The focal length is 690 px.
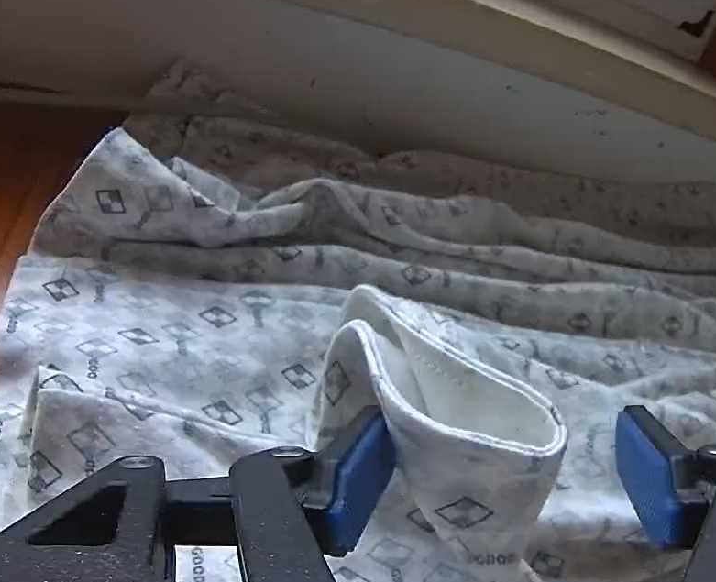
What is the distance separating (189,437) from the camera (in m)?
0.190

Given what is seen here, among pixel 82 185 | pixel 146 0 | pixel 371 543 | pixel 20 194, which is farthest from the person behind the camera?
pixel 146 0

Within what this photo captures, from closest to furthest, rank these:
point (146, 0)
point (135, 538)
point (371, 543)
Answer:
point (135, 538), point (371, 543), point (146, 0)

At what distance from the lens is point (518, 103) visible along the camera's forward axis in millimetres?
398

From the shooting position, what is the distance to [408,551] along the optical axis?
7.08 inches

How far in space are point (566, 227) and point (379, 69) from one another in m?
0.137

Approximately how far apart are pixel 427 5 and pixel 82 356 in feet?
0.758

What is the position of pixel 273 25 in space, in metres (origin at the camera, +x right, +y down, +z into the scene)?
(-0.049, -0.139, 0.344)

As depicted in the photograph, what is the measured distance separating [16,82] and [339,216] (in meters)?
0.201

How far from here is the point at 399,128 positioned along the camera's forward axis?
39.5cm

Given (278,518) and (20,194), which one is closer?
(278,518)

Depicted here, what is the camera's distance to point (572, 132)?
417mm

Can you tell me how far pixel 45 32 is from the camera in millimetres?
317

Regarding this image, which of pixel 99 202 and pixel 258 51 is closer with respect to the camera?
pixel 99 202

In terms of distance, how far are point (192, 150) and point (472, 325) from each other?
0.509ft

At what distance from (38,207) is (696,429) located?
291 mm

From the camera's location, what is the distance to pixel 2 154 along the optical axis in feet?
0.908

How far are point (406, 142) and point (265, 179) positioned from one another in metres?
0.126

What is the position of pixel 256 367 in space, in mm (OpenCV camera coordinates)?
(-34, 25, 224)

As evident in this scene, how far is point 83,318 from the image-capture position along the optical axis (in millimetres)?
208

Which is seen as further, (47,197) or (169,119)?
(169,119)

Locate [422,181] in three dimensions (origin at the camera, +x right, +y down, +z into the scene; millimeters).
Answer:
(32, -55, 346)

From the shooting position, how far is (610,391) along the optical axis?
0.274 meters
